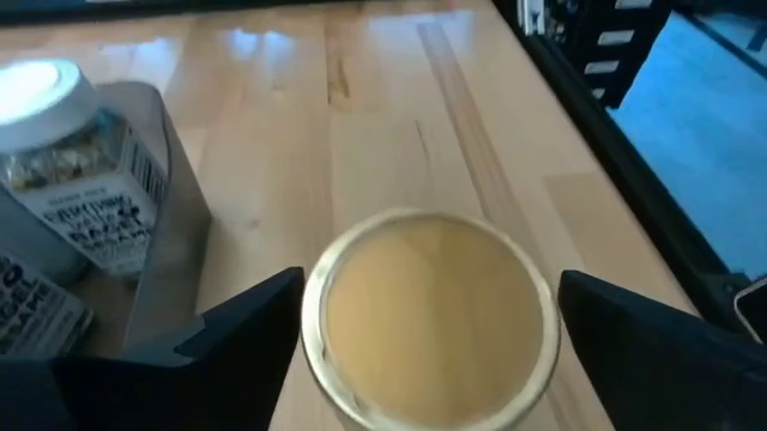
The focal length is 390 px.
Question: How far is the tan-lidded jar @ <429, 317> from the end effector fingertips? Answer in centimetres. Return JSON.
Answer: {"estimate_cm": 2.1}

